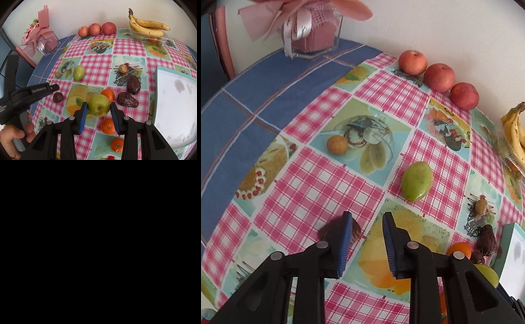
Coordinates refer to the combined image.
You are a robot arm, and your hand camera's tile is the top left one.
Question: What is the depth value of the checked tablecloth @ (130,51)?
a: 40 centimetres
b: 24 centimetres
Answer: b

Question: What is the depth value of the point at (141,71)?
a: 12 centimetres
b: 20 centimetres
Answer: b

Question: What is the depth value of the green apple @ (99,106)?
a: 4 centimetres
b: 11 centimetres
c: 18 centimetres
d: 7 centimetres
Answer: b

Question: What is the depth value of the small dark round fruit @ (58,97)?
a: 21 centimetres
b: 34 centimetres
Answer: a

Question: What is the depth value of the pale green mango @ (78,72)?
a: 48 centimetres
b: 5 centimetres
c: 22 centimetres
d: 11 centimetres
Answer: c

Question: What is the depth value of the point at (150,137)?
a: 6 centimetres
b: 9 centimetres
c: 4 centimetres
d: 12 centimetres
Answer: c

